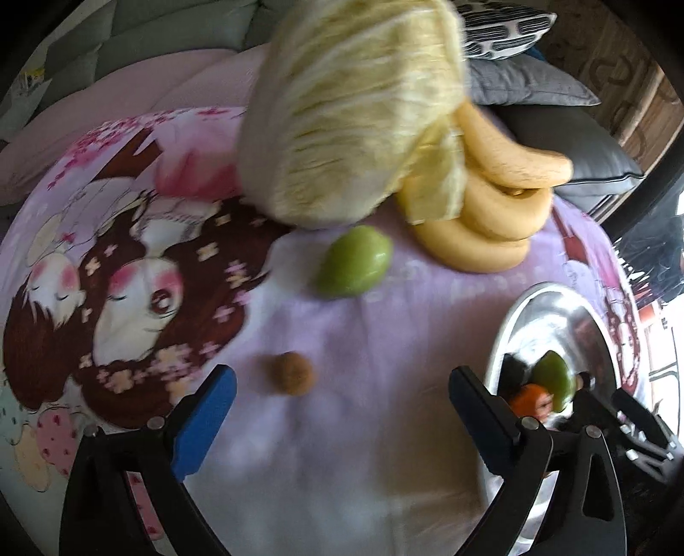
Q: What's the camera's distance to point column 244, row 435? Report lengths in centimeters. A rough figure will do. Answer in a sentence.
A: Point column 244, row 435 is at a depth of 13 centimeters.
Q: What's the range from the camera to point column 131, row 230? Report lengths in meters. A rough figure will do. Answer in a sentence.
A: Looking through the camera, point column 131, row 230 is about 0.16 meters away.
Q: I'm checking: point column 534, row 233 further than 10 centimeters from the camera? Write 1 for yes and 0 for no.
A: 1
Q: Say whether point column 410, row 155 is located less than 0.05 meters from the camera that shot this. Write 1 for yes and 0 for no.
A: 0
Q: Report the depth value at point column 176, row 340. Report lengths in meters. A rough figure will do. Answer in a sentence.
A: Relative to the camera, point column 176, row 340 sits at a depth of 0.14 meters.
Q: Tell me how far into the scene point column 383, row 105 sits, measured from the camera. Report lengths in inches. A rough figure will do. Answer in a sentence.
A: Along the camera's viewing axis, point column 383, row 105 is 3 inches out.
